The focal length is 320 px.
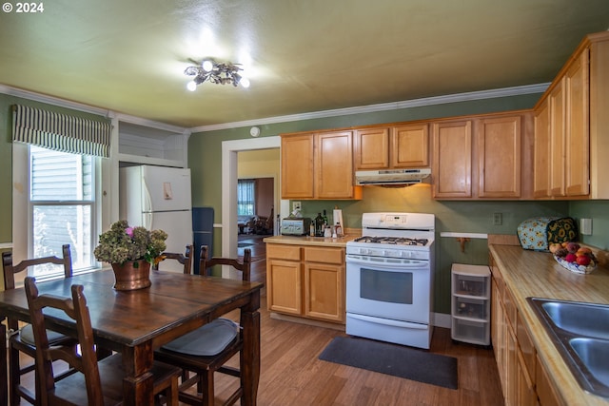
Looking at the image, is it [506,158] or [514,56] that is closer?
[514,56]

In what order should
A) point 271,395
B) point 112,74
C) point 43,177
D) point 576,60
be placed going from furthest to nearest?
point 43,177, point 112,74, point 271,395, point 576,60

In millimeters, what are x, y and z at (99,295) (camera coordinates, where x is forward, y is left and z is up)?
(1803, 1155, -520)

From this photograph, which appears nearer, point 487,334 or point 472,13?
point 472,13

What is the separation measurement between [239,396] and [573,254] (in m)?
2.17

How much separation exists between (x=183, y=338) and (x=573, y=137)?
241 centimetres

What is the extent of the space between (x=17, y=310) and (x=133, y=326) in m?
0.78

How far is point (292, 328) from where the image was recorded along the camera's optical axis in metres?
3.34

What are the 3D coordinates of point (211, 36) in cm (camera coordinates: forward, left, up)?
(207, 60, 108)

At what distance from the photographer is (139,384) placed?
1.27 meters

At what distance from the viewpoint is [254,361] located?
1921mm

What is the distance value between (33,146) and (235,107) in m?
2.05

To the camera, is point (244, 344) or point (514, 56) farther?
point (514, 56)

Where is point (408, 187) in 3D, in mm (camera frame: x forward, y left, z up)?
(3441, -1120, 164)

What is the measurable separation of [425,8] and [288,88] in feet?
5.09

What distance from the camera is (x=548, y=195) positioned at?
2.27m

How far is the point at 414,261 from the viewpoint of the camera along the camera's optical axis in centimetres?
279

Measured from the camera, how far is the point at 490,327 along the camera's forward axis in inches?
111

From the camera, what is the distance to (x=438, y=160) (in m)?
3.04

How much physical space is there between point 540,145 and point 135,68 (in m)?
3.27

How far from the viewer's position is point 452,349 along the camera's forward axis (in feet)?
9.29

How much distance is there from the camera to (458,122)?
9.68 feet

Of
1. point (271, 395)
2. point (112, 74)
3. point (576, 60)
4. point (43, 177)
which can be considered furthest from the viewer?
point (43, 177)
